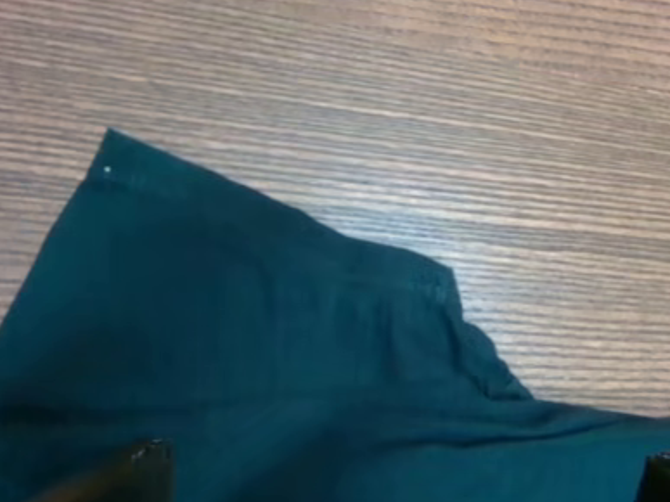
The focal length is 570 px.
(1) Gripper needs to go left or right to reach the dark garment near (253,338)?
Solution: Left
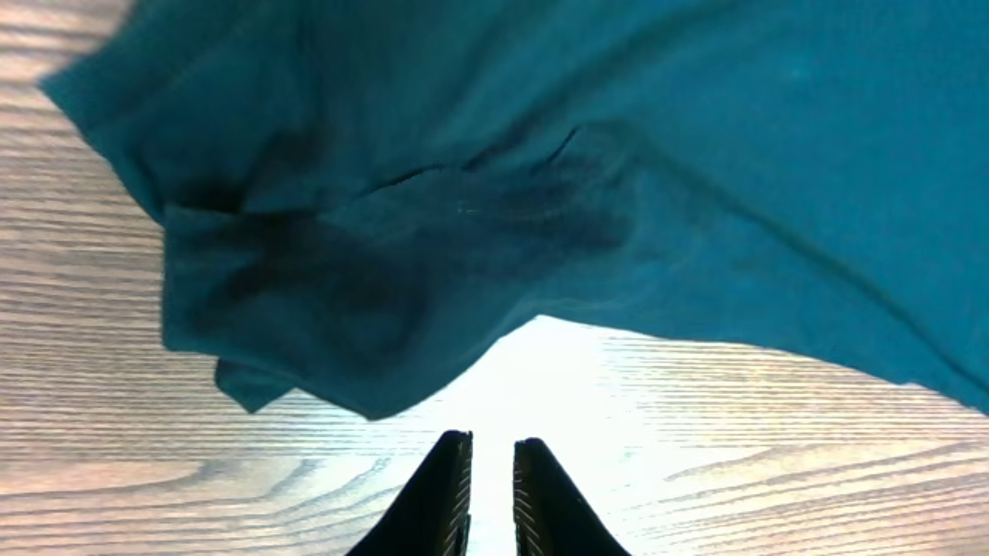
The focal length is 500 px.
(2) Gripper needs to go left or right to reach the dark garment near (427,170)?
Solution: Left
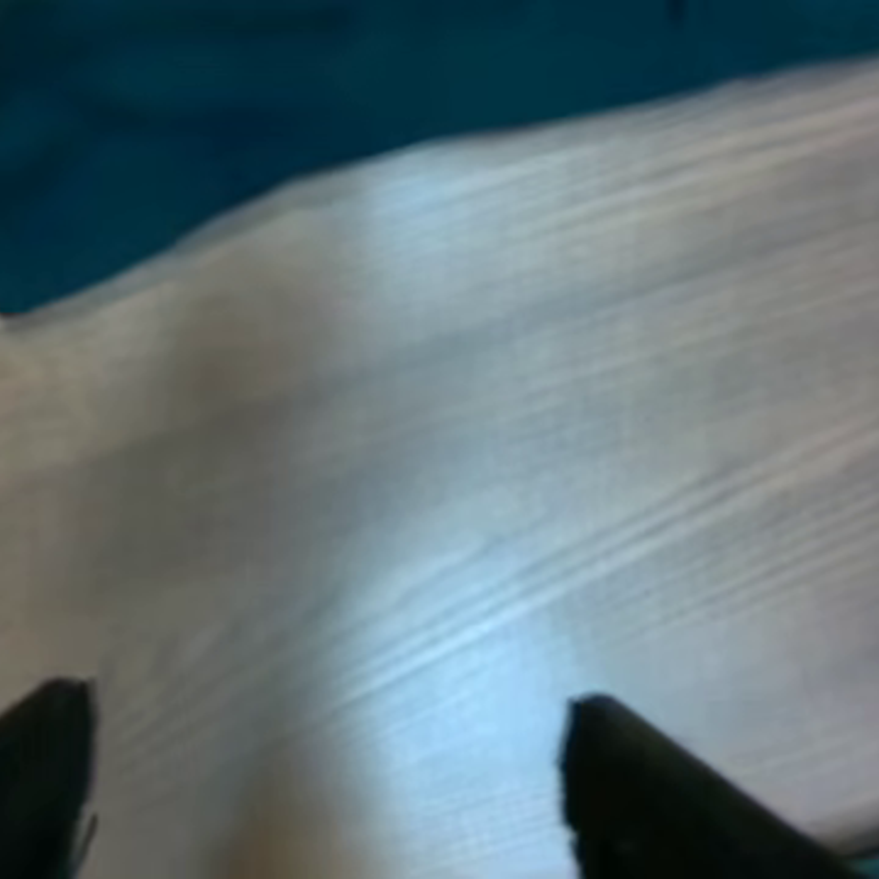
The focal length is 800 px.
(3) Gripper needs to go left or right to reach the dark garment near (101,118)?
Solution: Left
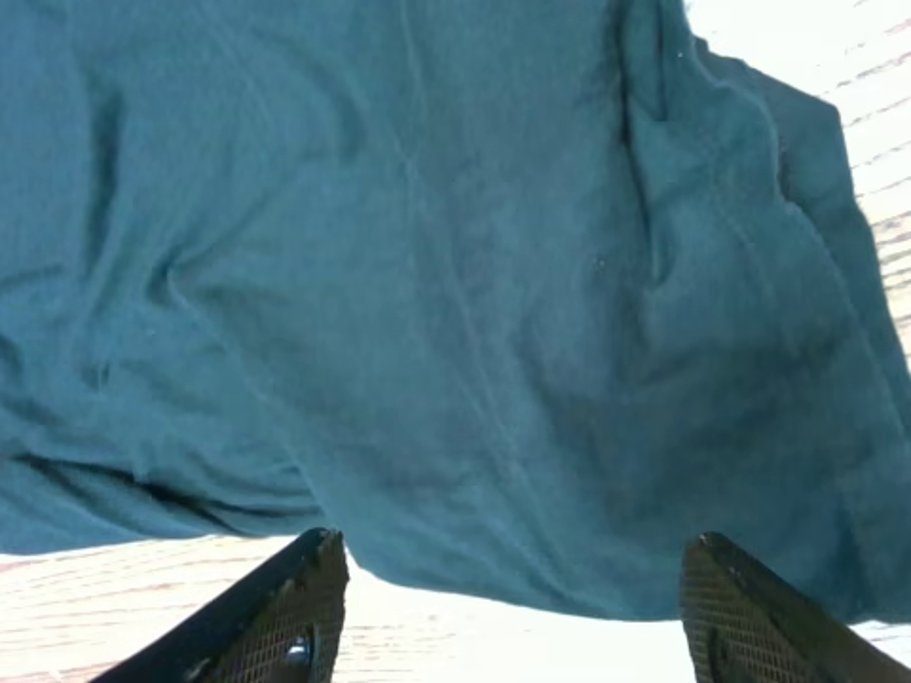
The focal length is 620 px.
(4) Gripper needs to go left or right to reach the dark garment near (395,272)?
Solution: Left
